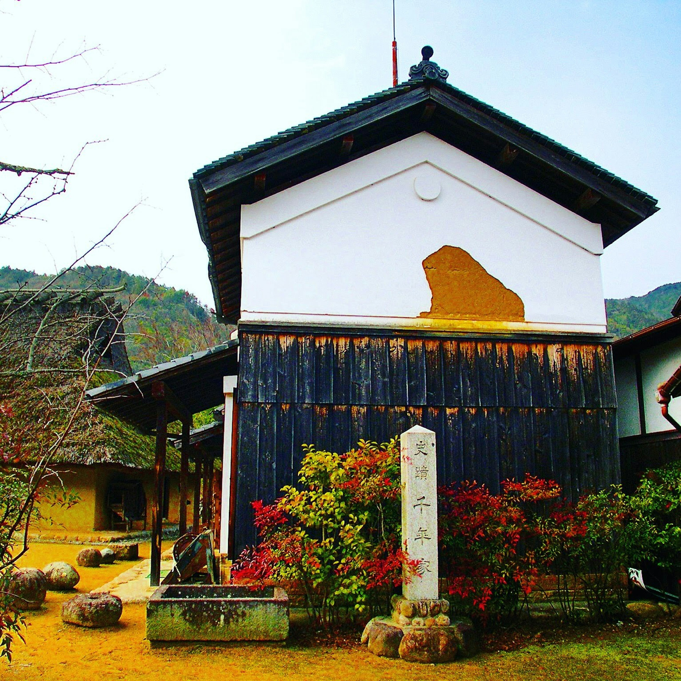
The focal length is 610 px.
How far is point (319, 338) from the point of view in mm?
9016

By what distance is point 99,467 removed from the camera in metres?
18.5

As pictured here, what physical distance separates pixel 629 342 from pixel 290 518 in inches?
265

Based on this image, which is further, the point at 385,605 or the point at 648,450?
the point at 648,450

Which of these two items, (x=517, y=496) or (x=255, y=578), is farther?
(x=517, y=496)

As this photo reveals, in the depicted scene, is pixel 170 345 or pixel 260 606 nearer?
pixel 260 606

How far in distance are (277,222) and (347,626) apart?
5701 millimetres

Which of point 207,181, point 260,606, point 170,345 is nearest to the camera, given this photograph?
point 260,606

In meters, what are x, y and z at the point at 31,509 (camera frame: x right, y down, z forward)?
(-2.50, 1.37, 4.95)

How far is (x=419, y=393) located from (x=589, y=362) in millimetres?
2785

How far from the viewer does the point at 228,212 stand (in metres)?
9.57

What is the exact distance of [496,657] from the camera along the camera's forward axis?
6863 millimetres

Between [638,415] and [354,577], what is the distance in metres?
6.71

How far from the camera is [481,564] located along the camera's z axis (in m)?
7.67

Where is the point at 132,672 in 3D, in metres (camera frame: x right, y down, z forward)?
(-2.13, 3.40, 6.26)

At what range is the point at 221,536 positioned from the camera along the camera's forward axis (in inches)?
435

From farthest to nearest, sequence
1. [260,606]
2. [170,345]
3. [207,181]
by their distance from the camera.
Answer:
1. [170,345]
2. [207,181]
3. [260,606]

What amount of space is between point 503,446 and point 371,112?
5.42 meters

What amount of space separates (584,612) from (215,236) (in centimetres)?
777

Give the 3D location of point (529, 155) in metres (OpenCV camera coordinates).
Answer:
(3.04, -2.97, 9.84)

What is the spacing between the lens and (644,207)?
979cm

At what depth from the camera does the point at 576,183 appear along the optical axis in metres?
9.91

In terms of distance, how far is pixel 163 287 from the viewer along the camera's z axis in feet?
129
